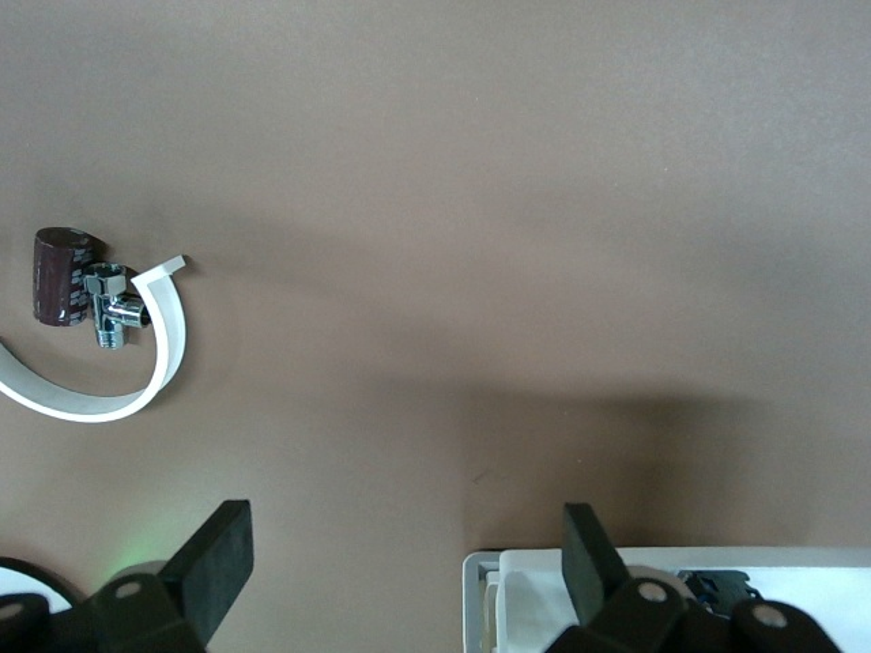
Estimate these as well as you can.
- How far are you from the white curved clip? Measure from the fingertips. (Unit: inches) Just the number.
= 14.7
